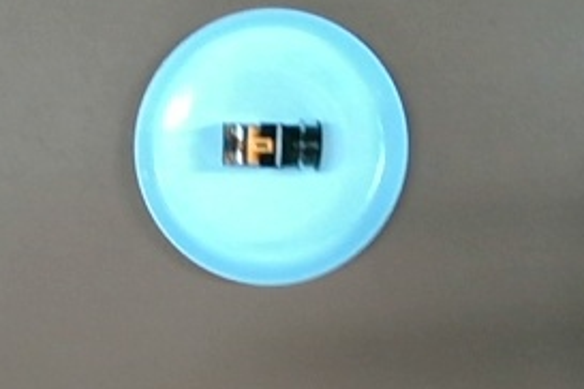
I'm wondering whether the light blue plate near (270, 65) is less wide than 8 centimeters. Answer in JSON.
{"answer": false}
